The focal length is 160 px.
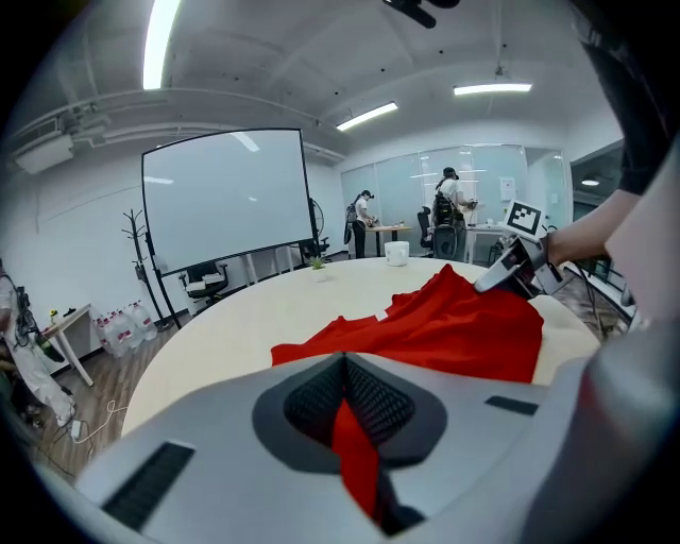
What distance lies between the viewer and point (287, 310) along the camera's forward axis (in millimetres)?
390

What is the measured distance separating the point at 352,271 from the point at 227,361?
19.97 inches

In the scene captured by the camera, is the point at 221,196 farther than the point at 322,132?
No

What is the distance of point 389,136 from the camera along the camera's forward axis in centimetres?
299.0

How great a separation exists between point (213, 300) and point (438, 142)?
498.7 centimetres

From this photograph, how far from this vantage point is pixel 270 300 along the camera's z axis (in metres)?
0.467

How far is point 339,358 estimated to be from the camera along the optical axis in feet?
0.321

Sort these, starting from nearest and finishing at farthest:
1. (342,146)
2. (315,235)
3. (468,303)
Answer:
(468,303)
(315,235)
(342,146)

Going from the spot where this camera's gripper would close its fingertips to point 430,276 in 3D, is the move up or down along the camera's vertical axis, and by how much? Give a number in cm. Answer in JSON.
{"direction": "up", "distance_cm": 4.4}

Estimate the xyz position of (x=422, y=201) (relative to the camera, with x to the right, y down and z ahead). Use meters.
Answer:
(1.801, -1.597, 3.119)

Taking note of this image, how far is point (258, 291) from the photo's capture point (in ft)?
1.798

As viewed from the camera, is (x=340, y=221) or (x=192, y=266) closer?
(x=192, y=266)

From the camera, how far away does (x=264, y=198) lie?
1.001m

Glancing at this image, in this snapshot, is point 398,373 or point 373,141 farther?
point 373,141

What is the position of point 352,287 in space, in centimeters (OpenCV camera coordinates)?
(3.6, 4.1, 48.1)

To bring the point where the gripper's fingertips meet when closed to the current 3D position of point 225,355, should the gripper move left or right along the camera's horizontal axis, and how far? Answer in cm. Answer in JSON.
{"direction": "left", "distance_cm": 22.0}

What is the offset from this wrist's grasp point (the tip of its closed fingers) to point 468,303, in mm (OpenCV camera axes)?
(213, -2, 122)

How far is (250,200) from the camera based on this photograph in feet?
3.149

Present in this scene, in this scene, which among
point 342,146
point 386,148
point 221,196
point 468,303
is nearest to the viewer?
point 468,303

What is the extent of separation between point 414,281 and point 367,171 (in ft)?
13.706

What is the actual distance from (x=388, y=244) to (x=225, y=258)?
105.2 cm

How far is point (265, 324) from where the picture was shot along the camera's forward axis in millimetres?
335

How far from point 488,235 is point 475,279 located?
335.6 cm

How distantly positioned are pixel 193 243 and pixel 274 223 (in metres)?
0.582

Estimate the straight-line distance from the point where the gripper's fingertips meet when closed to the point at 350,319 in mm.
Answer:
215

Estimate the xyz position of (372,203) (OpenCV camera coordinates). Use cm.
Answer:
(82.6, -181.8, 388.8)

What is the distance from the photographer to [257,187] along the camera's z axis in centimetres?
96.0
